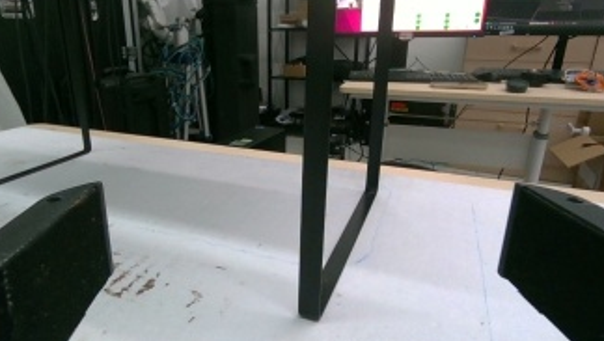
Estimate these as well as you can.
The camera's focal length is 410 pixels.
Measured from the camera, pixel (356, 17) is 160.7 cm away.
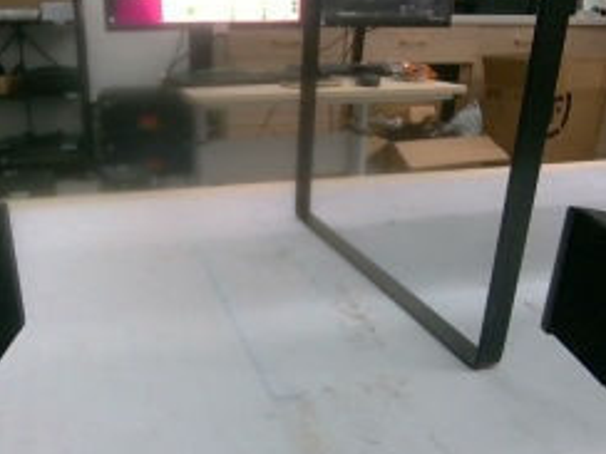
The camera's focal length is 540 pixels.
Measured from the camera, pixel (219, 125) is 185.8 cm away.
